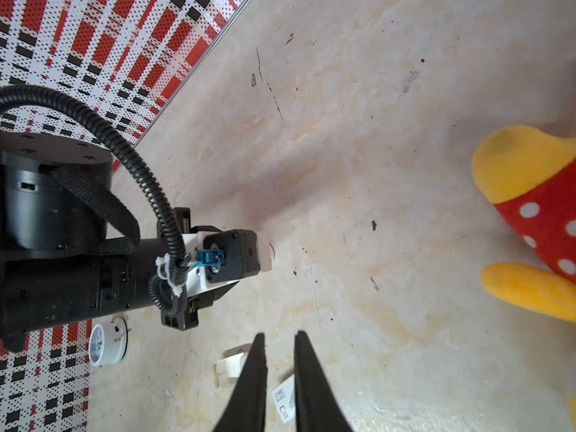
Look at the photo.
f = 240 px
Prompt: Depth reading at the surface at (108, 53)? In mm, please.
Response: about 482 mm

Prompt: Depth reading at the surface at (459, 179)? In mm, please.
Response: about 204 mm

Prompt: Depth reading at the surface at (435, 295)? In mm, please.
Response: about 204 mm

Prompt: Depth reading at the surface at (402, 45)? In mm, please.
Response: about 245 mm

Prompt: Depth reading at the surface at (302, 336)? In mm, please.
Response: about 92 mm

Prompt: Depth reading at the surface at (87, 263)? In mm, please.
Response: about 169 mm

